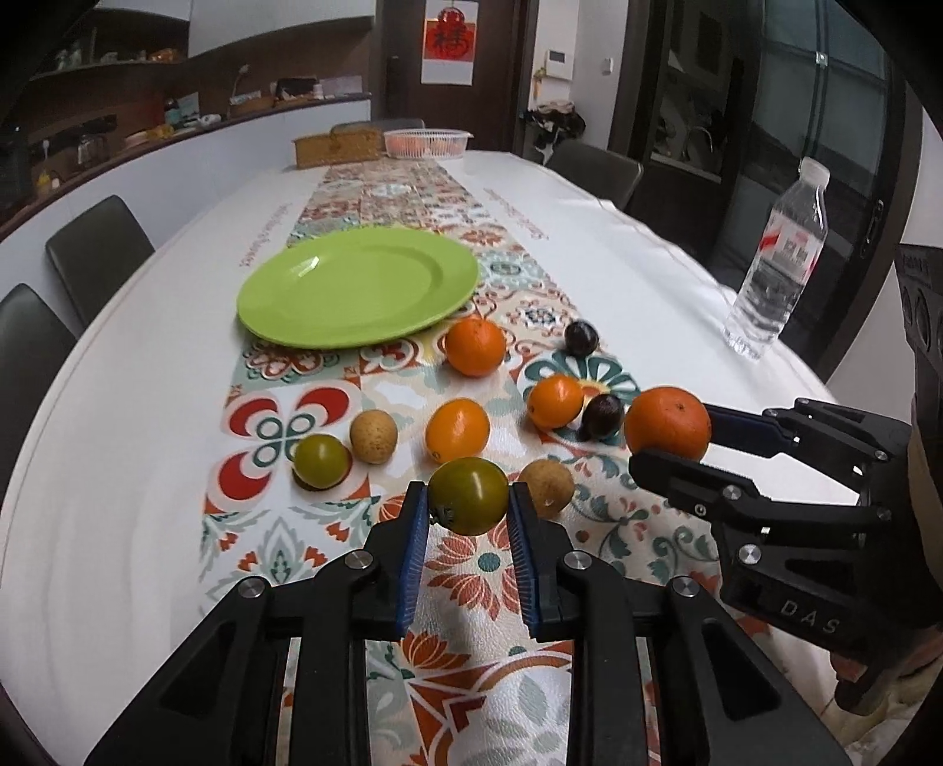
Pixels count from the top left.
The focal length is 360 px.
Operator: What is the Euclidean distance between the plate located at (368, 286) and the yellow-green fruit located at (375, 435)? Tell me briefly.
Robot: About 7.2 in, straight-line.
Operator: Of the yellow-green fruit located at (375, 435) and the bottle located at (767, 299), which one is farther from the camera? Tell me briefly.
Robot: The more distant is the bottle.
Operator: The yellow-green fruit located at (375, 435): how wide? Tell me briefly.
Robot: Around 1.0 in across.
